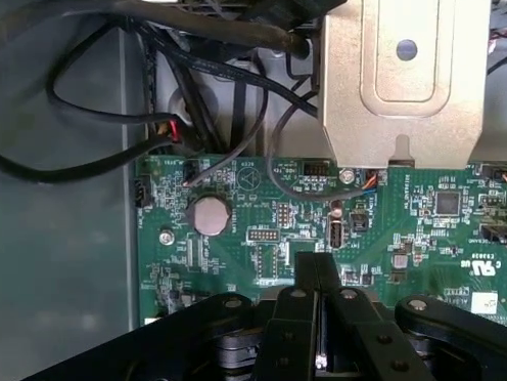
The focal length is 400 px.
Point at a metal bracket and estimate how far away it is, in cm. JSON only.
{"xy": [406, 43], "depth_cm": 11.8}
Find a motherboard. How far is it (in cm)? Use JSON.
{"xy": [447, 236], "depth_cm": 20.6}
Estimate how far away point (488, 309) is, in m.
0.209
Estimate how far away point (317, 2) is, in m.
0.113
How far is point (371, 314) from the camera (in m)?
0.099
